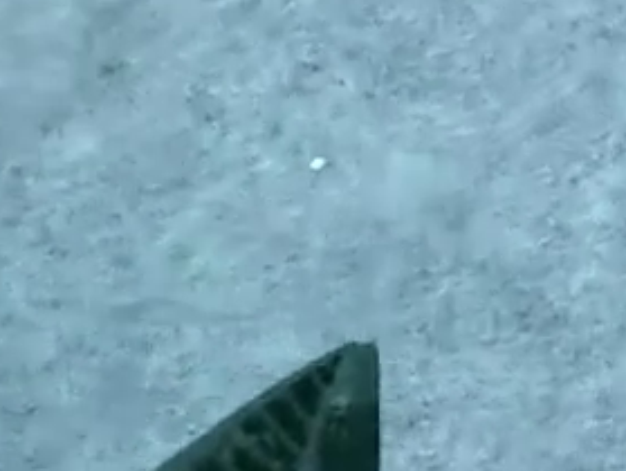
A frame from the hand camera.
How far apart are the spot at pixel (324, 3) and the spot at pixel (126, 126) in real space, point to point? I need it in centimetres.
3.5 cm.
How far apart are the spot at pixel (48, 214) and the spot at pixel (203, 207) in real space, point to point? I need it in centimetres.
2.2 cm.
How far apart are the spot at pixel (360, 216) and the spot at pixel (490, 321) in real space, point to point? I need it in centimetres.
2.6 cm.
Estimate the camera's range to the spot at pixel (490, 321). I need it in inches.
6.2 in.
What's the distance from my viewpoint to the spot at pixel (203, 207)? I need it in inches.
6.1 in.
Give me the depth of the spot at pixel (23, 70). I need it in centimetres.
15.5 cm.
